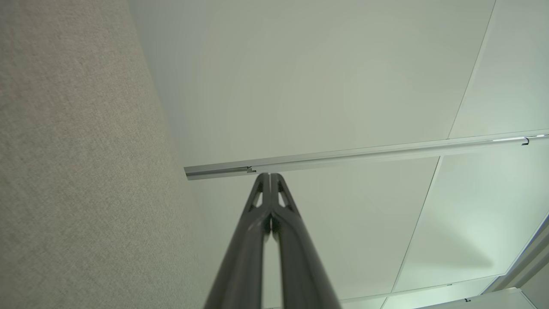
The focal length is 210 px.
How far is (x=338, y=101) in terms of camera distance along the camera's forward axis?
0.57 metres

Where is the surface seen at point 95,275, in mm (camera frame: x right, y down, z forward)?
(-160, 108, 182)

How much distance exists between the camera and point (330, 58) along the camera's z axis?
0.52m

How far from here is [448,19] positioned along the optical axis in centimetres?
47.1

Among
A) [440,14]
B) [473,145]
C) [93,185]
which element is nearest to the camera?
[93,185]

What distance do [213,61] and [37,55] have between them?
0.40m

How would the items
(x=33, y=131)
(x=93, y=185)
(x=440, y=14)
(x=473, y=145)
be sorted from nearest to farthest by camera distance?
(x=33, y=131), (x=93, y=185), (x=440, y=14), (x=473, y=145)

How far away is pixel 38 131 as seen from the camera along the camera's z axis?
144mm

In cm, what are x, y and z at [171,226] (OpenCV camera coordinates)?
(-16.6, 11.5, 33.8)

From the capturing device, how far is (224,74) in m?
0.52

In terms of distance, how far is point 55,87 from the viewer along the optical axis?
0.523ft

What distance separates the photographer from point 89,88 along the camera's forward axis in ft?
0.65

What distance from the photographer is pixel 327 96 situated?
1.845 ft

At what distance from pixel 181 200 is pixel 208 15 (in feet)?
1.33

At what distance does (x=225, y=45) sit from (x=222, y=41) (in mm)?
11

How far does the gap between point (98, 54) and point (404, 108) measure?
0.66 metres

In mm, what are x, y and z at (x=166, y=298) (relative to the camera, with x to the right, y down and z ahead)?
(-155, 206, 300)

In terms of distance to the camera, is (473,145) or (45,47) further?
(473,145)

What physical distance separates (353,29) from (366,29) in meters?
0.03

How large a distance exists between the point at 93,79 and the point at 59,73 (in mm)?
38

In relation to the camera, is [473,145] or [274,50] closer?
[274,50]

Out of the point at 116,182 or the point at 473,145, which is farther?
the point at 473,145

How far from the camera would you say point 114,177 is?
0.724 feet
